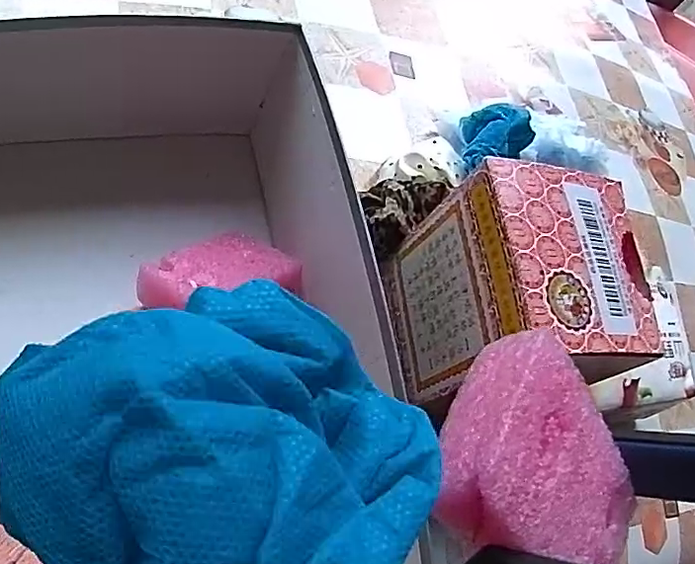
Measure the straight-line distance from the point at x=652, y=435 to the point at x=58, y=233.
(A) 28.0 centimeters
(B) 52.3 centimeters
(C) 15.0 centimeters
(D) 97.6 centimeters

(A)

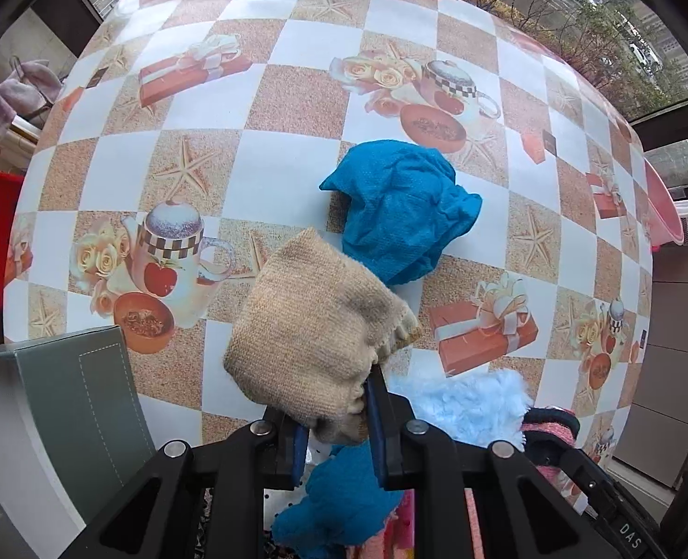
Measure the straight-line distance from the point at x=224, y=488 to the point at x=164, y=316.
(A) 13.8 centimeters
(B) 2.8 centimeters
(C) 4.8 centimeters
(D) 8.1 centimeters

(A)

